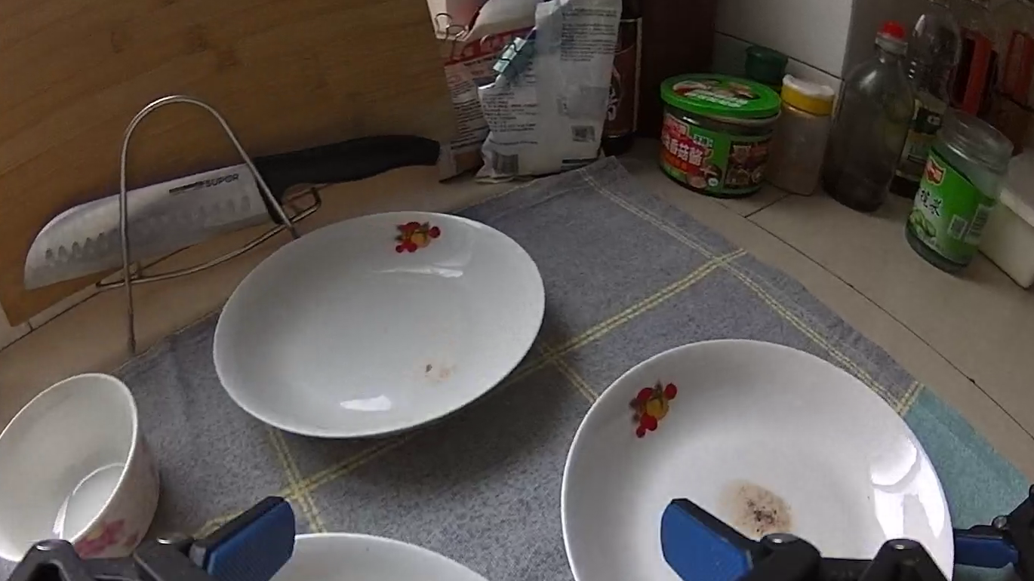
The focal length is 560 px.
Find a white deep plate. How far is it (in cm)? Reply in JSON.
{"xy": [373, 324], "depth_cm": 32.5}
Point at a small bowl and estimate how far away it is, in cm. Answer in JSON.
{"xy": [72, 470], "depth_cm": 25.0}
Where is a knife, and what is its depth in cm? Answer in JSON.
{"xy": [173, 215], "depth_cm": 31.2}
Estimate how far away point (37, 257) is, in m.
0.27
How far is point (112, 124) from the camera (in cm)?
27.6
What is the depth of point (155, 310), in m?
0.36
